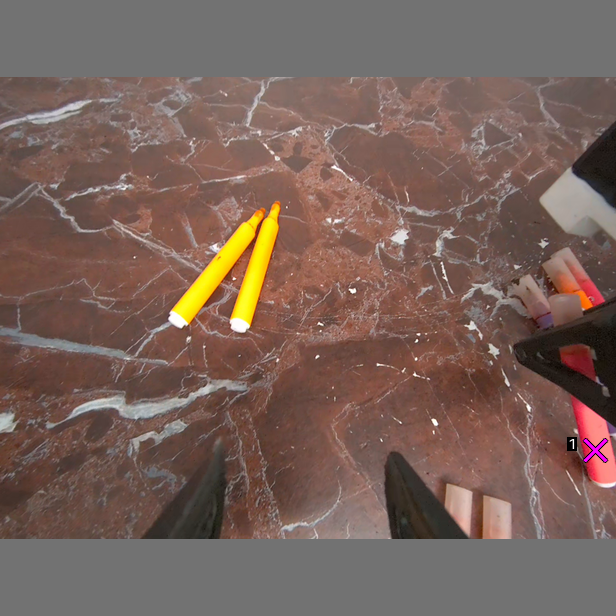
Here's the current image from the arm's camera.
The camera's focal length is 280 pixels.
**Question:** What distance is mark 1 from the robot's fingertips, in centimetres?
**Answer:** Approx. 24.1 cm.

